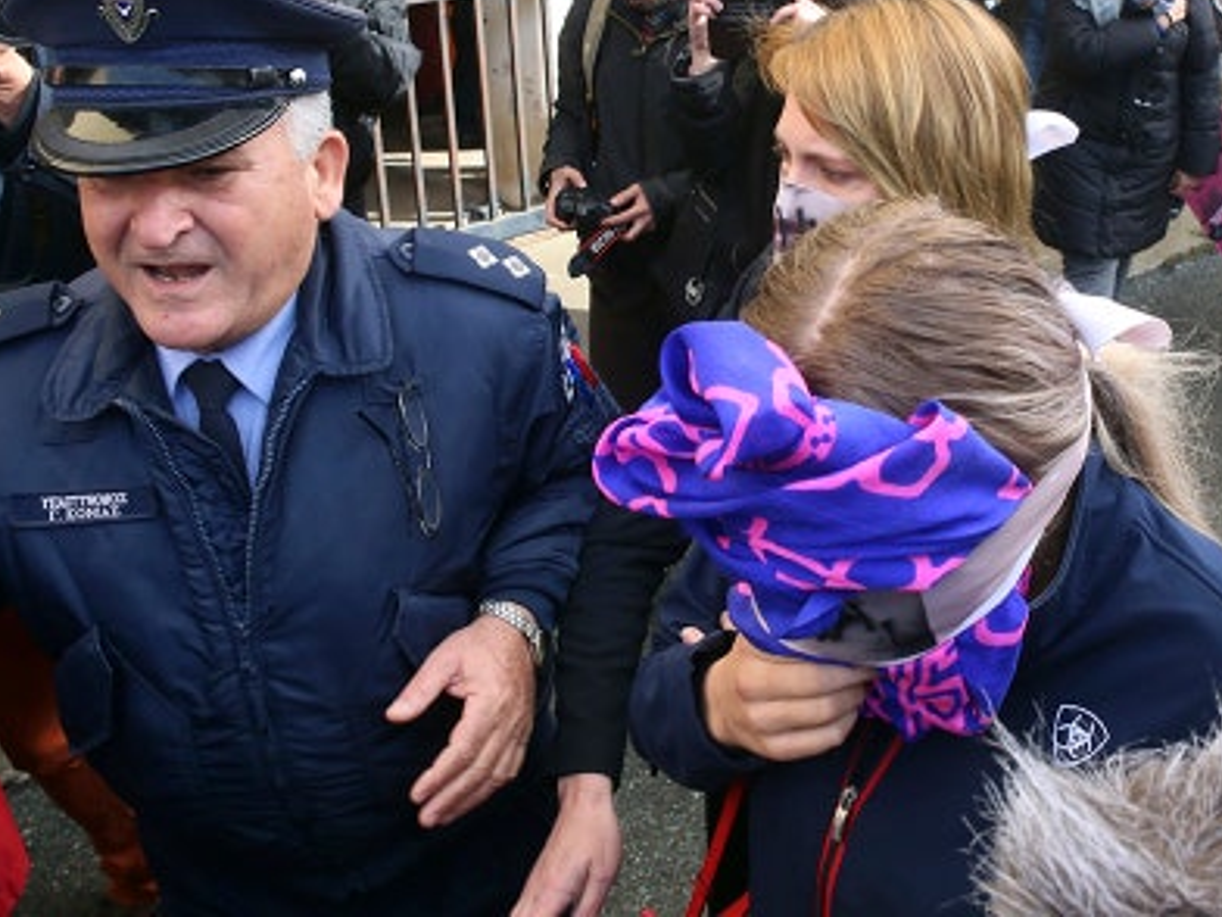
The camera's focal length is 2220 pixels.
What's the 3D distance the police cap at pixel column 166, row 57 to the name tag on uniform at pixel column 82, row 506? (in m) 0.32
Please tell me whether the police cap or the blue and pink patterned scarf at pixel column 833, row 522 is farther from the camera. police cap
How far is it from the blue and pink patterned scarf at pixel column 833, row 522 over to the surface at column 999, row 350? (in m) 0.17
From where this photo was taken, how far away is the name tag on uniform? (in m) 1.57
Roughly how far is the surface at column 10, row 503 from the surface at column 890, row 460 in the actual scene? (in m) 0.70
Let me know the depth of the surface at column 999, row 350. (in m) 1.36
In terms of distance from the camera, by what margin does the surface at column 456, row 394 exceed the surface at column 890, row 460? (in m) 0.42
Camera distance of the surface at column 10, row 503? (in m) 1.57
